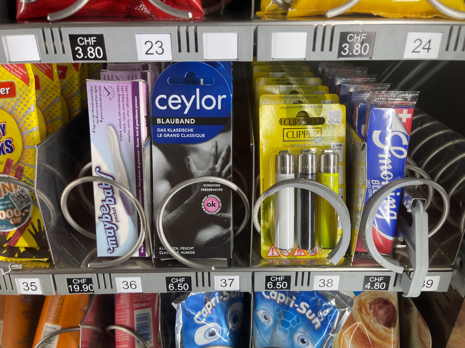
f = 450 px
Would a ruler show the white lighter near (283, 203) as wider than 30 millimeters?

nope

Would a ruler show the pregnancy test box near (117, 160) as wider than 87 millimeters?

nope

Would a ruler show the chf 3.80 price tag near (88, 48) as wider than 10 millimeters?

yep

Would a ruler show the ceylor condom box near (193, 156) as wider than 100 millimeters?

nope

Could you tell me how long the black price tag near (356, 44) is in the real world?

about 26 millimeters

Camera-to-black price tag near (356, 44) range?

about 312 millimeters

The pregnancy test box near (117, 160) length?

about 134 millimeters

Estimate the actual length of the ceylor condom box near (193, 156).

about 148 millimeters

